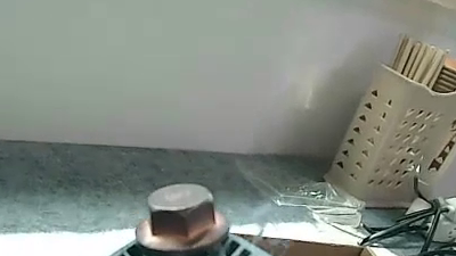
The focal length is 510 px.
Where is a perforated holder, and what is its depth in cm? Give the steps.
Position in the image: (407, 126)
Opposite edges: (375, 205), (431, 91)
Size in pixels = √((431 − 375)² + (205 − 91)²) = 127 px
Actual size ≈ 14.3 cm
Depth = focal length × actual size / size in pixels = 510 × 14.3 / 127 = 57.4 cm
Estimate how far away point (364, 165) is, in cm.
60.8
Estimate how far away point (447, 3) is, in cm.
59.6
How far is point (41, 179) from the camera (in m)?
0.431
